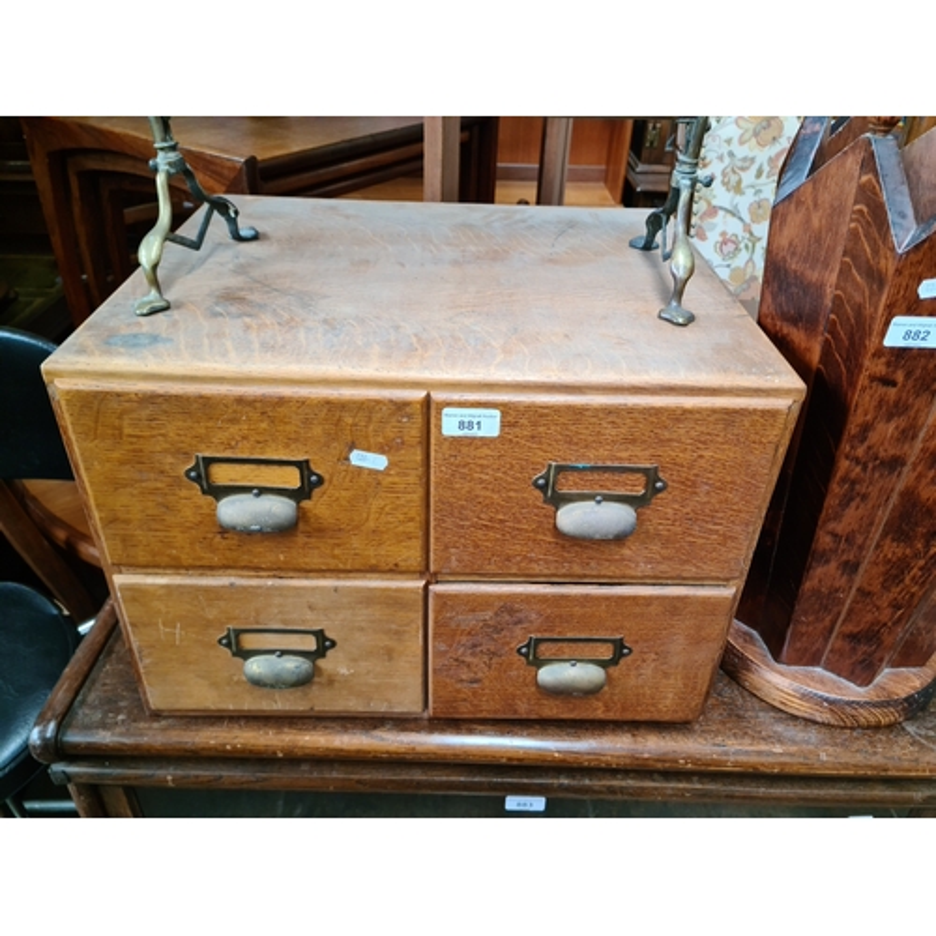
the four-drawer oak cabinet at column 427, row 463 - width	418 millimeters
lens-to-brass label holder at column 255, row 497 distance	632 millimeters
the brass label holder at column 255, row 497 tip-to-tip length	72 millimeters
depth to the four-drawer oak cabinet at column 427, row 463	631 millimeters
